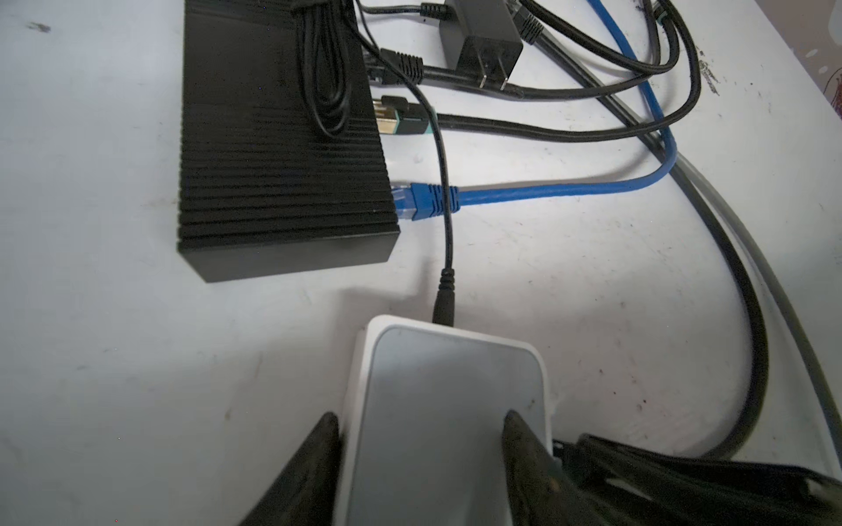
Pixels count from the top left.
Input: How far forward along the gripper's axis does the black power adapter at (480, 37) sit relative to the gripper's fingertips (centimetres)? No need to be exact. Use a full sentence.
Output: Depth-wise, along the approach, the black power adapter at (480, 37) lies in front of the fingers by 13 cm.
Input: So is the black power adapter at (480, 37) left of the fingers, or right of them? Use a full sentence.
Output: Aligning the TCP with the black power adapter at (480, 37) requires a shift to the right.
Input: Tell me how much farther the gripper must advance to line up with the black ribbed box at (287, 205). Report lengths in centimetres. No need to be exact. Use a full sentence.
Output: The black ribbed box at (287, 205) lies ahead of the gripper tips, along the gripper axis, by 3 cm.
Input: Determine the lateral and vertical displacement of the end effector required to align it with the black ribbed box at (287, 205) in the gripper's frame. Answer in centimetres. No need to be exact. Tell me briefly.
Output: You'd move 4 cm to the left and 6 cm up.
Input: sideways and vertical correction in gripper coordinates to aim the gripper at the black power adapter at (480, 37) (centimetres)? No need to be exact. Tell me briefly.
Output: Shift 3 cm to the right and 11 cm up.
